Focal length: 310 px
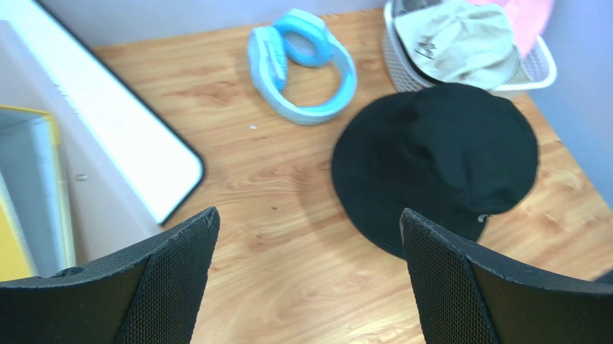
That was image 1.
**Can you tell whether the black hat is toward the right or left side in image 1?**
right

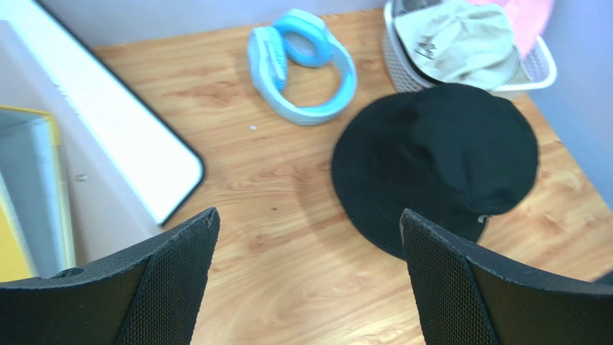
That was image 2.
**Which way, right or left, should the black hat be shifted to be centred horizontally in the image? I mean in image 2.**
left

